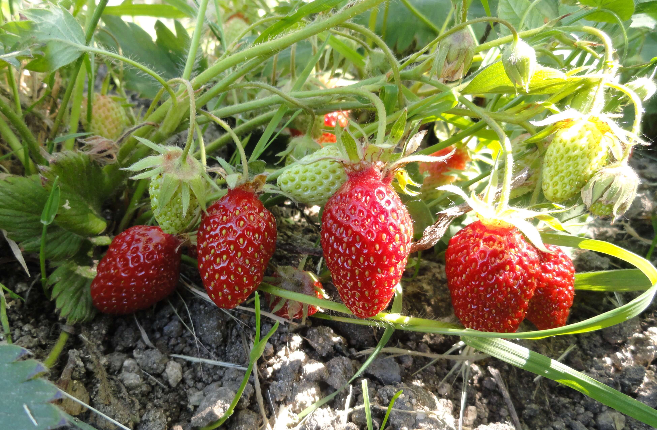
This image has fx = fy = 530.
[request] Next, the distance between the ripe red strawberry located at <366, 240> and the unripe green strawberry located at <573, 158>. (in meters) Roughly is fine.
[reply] ~0.06 m.
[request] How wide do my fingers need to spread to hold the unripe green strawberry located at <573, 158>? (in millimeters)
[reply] ~15 mm.
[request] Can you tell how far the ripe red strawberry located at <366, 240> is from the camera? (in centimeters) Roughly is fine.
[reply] ~13 cm.
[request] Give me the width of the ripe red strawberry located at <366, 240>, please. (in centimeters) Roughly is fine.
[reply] ~2 cm.
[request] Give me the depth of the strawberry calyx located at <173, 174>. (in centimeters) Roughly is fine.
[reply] ~14 cm.
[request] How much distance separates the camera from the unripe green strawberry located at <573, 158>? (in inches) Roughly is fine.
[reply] ~6 in.
